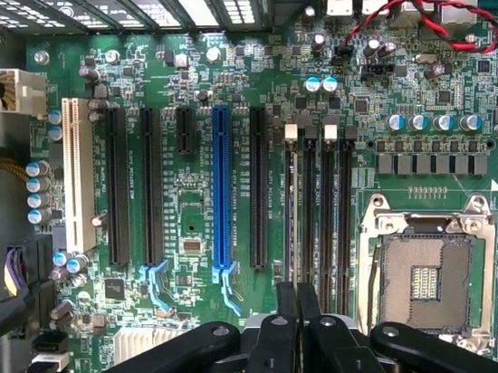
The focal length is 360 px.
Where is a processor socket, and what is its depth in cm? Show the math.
Position in the image: (426, 278)
Edge pixels: (359, 271), (493, 274)
Span in pixels = sqrt((493 - 359)**2 + (274 - 271)**2) = 134 px
Actual span ~ 7.7 cm
Distance from the camera = focal length * actual span / span in pixels = 360 * 7.7 / 134 = 20.7 cm
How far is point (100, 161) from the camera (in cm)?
20.8
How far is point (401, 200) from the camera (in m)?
0.202
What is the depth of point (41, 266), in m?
0.202
